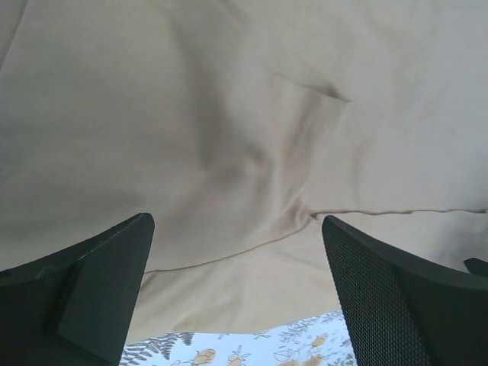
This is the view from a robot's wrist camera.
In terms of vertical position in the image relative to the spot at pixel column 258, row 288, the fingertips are further up.
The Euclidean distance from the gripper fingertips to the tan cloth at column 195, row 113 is 6 cm.
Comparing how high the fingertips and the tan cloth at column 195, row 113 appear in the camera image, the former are lower.
